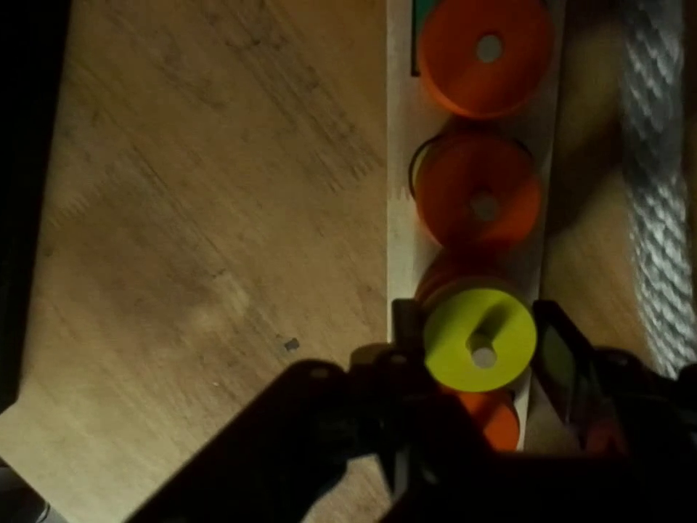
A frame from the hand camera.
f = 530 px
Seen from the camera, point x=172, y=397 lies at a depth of 23.1 cm.
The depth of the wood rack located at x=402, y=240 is 18.9 cm.
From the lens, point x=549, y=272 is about 19.5 cm away.
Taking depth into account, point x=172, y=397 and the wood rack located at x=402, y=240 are 12.2 cm apart.
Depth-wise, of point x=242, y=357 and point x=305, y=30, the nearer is point x=305, y=30.
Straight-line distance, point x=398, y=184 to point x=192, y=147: 7.5 cm.
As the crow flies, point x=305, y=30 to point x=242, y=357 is 12.7 cm.
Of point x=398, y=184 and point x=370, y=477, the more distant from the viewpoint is point x=370, y=477.
